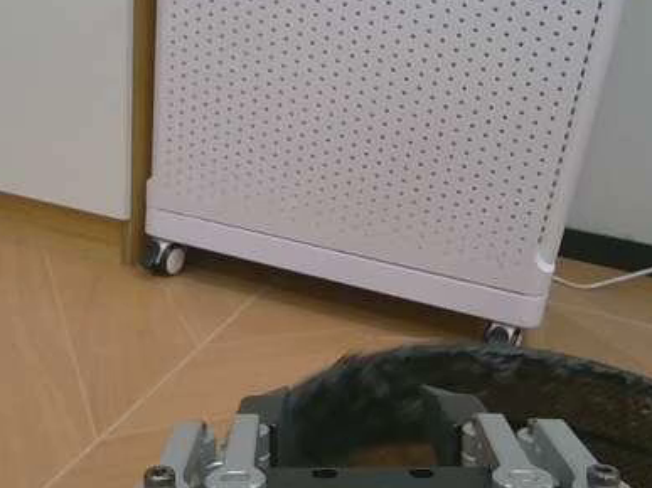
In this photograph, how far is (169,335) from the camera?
81.3 cm

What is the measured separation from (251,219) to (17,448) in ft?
1.359

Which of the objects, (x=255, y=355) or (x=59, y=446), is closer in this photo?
(x=59, y=446)

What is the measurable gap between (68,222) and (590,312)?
2.688 ft

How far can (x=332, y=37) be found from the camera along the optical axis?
2.587ft

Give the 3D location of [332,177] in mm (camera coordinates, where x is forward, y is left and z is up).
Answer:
(841, -8, 84)

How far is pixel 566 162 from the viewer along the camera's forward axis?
0.753 metres

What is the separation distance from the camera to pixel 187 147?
0.895 m

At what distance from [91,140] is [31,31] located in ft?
0.535

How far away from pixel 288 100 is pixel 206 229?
0.726ft

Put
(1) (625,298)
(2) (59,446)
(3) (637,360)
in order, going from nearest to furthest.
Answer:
1. (2) (59,446)
2. (3) (637,360)
3. (1) (625,298)

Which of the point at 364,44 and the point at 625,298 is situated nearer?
the point at 364,44

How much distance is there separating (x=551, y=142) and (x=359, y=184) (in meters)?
0.231

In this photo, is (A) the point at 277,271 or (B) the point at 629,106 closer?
(A) the point at 277,271

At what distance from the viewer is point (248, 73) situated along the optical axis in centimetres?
83.5

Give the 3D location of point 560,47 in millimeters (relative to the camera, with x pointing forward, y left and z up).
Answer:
(715, -251, 211)

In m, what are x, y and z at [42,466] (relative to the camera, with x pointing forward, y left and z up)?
(0.575, 0.249, -0.196)

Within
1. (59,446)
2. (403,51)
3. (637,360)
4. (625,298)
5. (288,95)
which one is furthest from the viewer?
(625,298)

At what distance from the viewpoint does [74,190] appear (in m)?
0.955

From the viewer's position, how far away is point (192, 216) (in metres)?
0.926

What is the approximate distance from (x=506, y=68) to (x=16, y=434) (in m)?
0.626

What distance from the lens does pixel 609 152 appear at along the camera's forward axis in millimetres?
1186

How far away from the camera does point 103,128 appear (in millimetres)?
910
